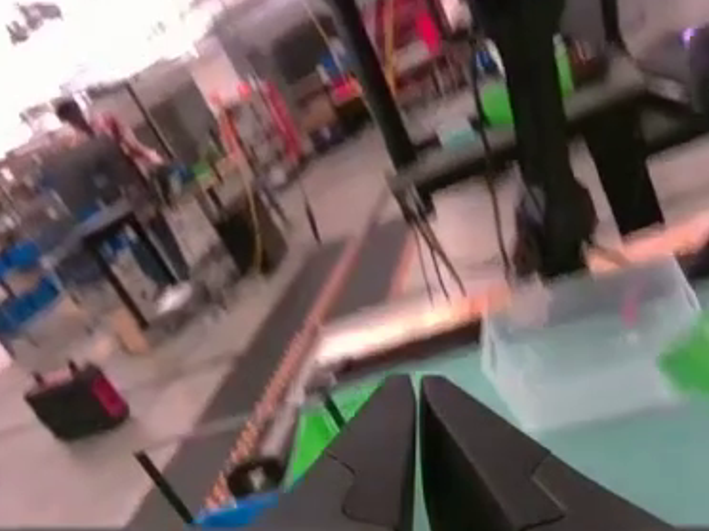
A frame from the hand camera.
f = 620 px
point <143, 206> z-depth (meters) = 4.380
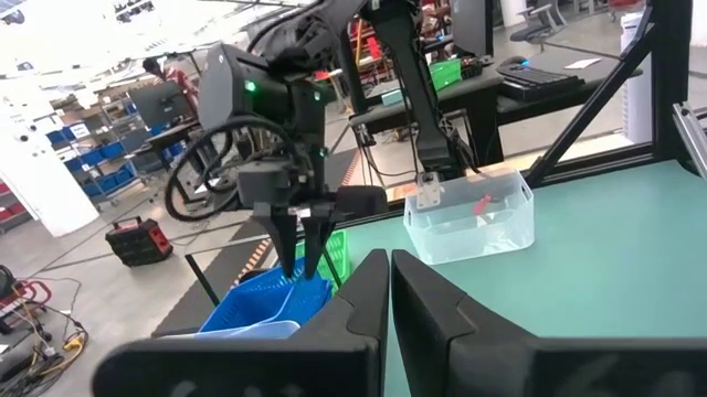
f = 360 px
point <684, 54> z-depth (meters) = 0.540
